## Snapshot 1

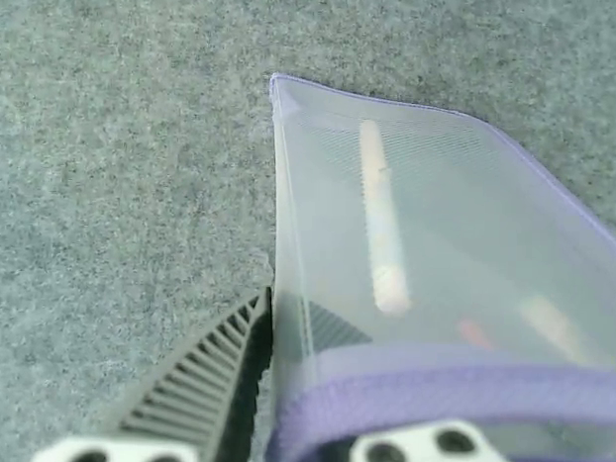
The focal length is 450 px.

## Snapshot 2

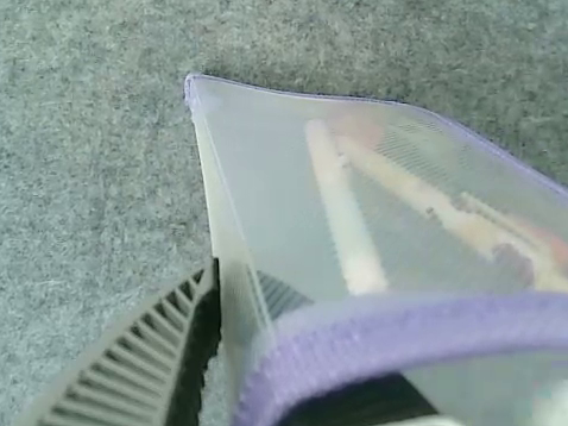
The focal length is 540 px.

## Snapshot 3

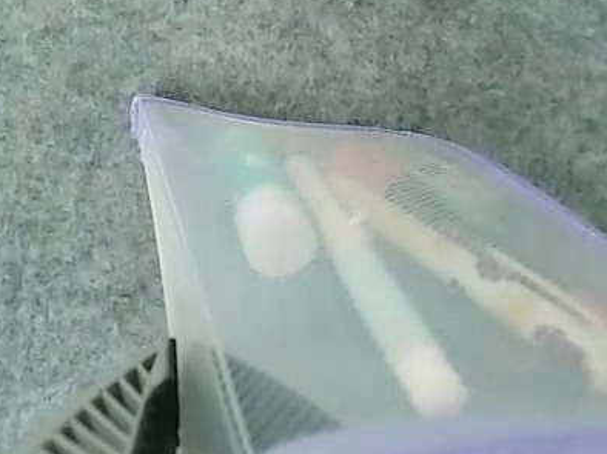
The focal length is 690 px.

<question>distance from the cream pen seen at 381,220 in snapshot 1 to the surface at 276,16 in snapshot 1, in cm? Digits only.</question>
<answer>13.8</answer>
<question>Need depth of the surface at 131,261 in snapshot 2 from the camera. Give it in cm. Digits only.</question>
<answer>27.5</answer>
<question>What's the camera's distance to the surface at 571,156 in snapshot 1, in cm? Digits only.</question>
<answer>26.9</answer>
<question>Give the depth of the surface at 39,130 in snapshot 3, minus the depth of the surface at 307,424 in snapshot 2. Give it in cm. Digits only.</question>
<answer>18.5</answer>
